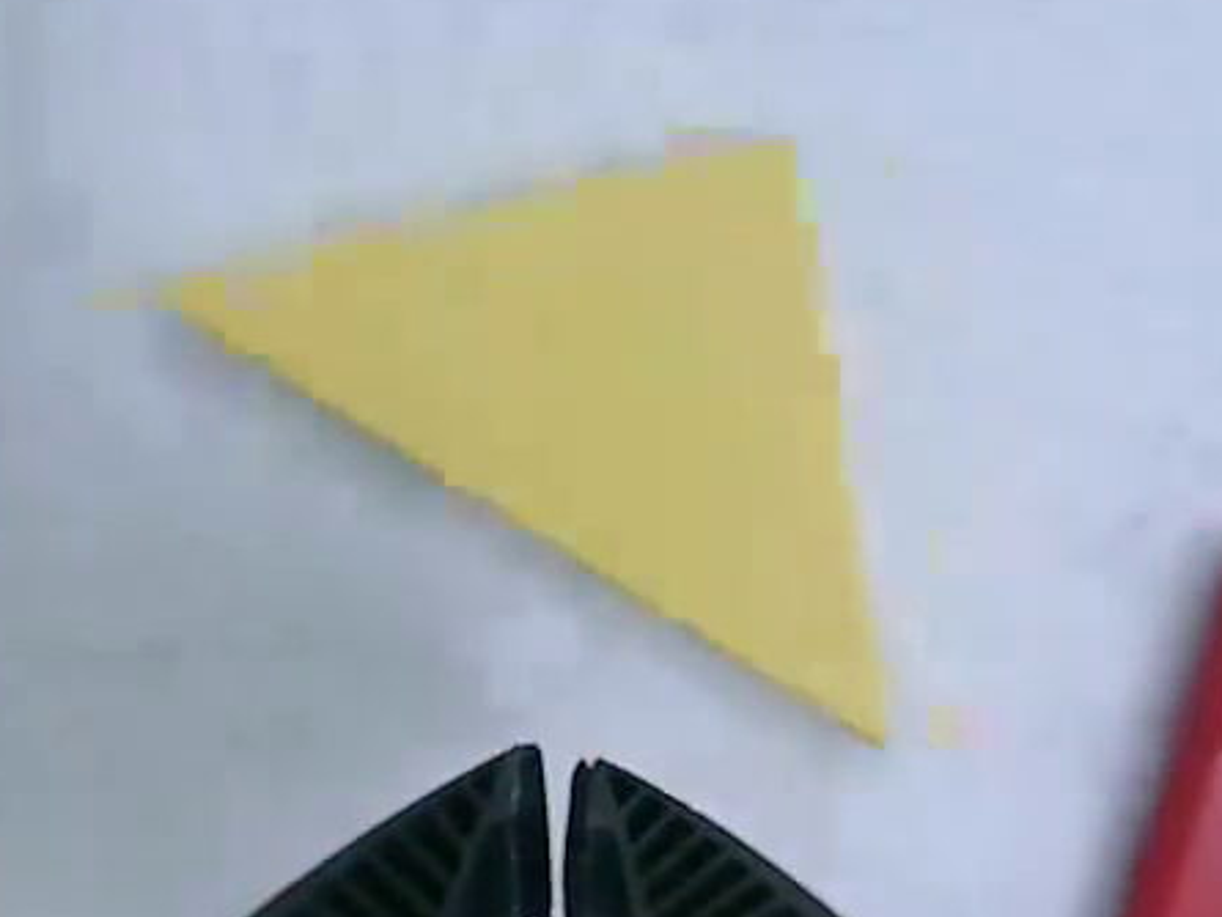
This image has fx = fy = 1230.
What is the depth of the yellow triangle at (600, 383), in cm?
13.5
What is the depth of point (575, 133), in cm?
13.4
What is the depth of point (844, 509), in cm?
14.3
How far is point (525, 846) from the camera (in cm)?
12.1
